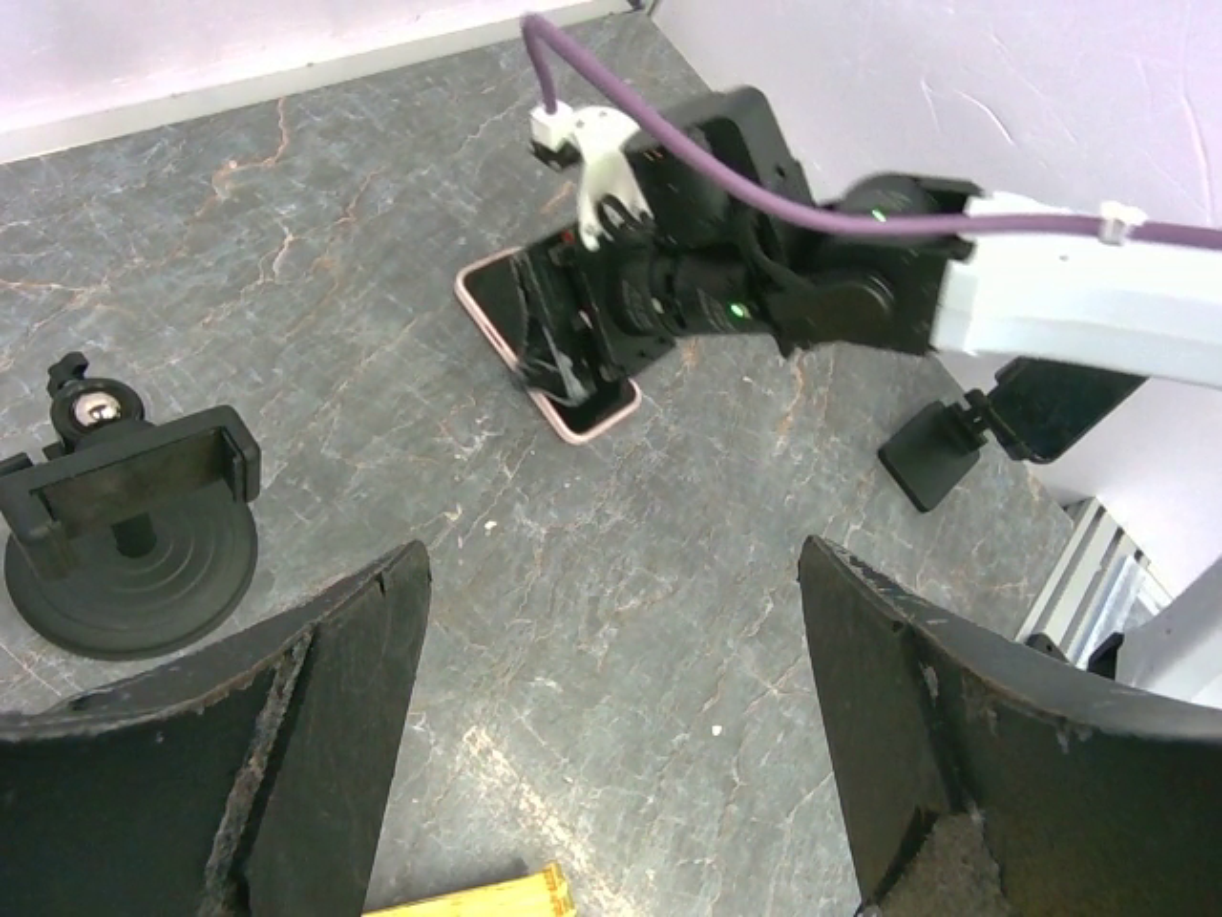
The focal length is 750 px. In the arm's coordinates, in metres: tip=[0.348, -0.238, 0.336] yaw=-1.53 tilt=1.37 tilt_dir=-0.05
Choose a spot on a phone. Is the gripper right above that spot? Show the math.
Phone: at (485, 287)
Where the gripper would land: (394, 741)
Offset right in the image ~ 0.023 m
Offset up in the image ~ 0.311 m
Image right, in the arm's axes = (cos(yaw), sin(yaw)) = (cos(-1.53), sin(-1.53)) = (0.041, -0.999)
Image up, in the arm's axes = (-sin(yaw), cos(yaw)) = (0.999, 0.041)
Move = offset right * image right + offset up * image up = 0.023 * (0.041, -0.999) + 0.311 * (0.999, 0.041) = (0.312, -0.010) m
New position = tip + move = (0.348, -0.238) + (0.312, -0.010) = (0.660, -0.248) m
Distance to move = sqrt(0.312**2 + (-0.010)**2) = 0.312 m
Lined up (within 0.02 m)? 0.312 >= 0.02, so no
